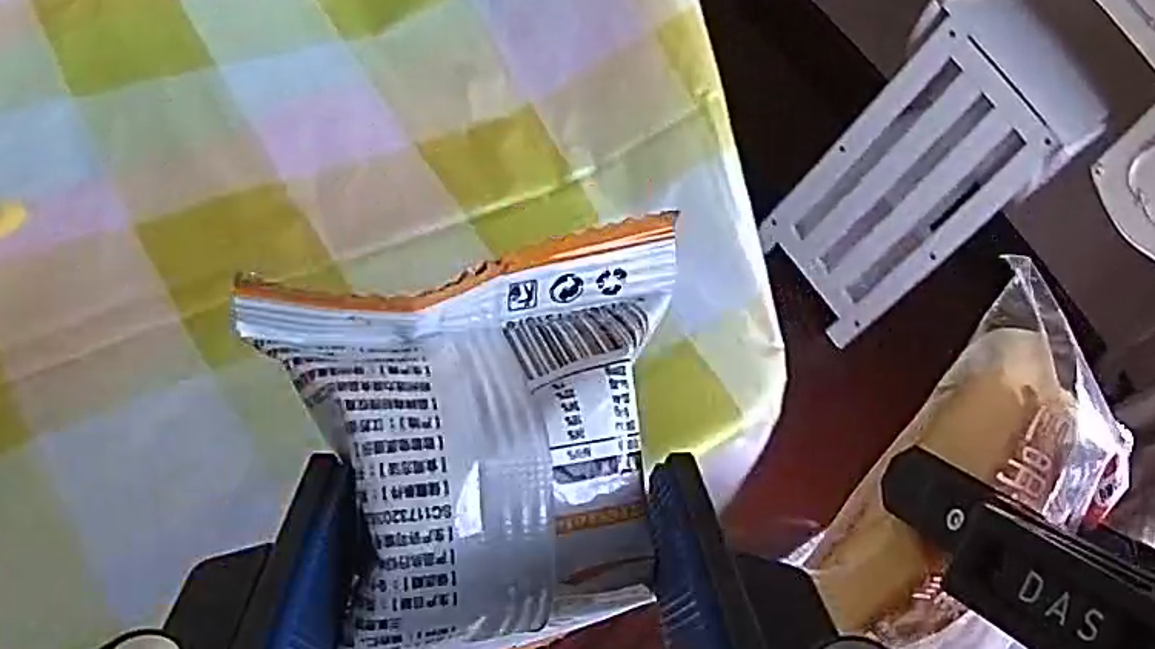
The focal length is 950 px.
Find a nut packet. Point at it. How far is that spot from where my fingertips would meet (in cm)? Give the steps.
Where the fingertips would meet: at (502, 497), depth ≈ 13.1 cm
Nut packet: at (479, 403), depth ≈ 11.8 cm
Forward = object depth − fingertip depth = 11.8 − 13.1 = -1.3 cm
Right of the fingertips ≈ -0.3 cm
Down from the fingertips ≈ -1.5 cm
Distance = √(forward² + right² + down²) = √((-1.3)² + (-0.3)² + (-1.5)²) = 2.0 cm
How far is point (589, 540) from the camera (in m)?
0.115
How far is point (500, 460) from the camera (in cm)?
11.6
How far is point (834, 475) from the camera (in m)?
1.221
